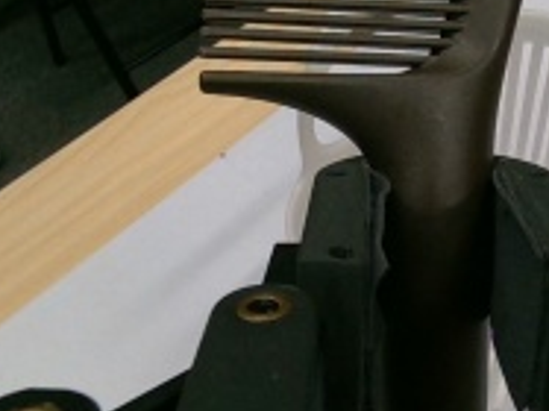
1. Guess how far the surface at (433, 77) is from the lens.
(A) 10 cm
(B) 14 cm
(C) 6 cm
A
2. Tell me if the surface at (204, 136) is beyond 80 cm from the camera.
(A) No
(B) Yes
A
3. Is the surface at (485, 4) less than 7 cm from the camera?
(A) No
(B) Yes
A
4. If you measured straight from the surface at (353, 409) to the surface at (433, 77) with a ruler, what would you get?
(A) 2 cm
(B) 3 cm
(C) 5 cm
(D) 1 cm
C
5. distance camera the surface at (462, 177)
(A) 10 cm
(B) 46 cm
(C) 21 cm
A
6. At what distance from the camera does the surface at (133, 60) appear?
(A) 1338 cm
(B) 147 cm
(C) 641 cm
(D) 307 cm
B
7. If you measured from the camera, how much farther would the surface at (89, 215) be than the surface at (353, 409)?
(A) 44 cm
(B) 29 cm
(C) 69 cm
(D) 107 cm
B
